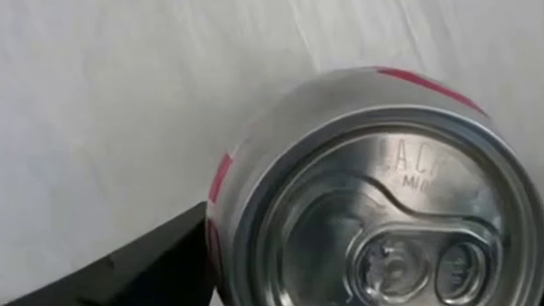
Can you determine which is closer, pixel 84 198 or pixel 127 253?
pixel 127 253

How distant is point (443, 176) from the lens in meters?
0.072

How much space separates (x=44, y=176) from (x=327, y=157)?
0.161m

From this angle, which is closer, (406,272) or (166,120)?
(406,272)

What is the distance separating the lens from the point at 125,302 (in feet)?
0.205

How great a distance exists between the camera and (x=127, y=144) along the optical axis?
0.191 m

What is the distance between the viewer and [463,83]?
184mm

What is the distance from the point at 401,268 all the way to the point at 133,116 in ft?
0.475

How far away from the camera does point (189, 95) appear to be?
187mm

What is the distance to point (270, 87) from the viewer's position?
0.186 meters

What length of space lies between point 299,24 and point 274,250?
0.128 meters

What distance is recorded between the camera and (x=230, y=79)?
0.186 metres

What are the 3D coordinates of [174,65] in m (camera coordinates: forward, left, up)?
(0.185, 0.040, 0.036)

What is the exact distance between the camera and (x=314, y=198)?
0.074 m

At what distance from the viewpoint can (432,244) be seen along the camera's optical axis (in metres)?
0.073

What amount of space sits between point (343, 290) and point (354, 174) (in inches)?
0.82

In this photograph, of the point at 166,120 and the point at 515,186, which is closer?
the point at 515,186

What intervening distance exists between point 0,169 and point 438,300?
0.613ft

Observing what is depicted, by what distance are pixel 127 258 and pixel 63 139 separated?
13.5cm

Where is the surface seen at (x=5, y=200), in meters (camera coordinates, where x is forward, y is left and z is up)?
(0.196, 0.112, -0.020)

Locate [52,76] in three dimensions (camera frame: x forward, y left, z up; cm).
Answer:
(18.7, 8.9, 3.1)
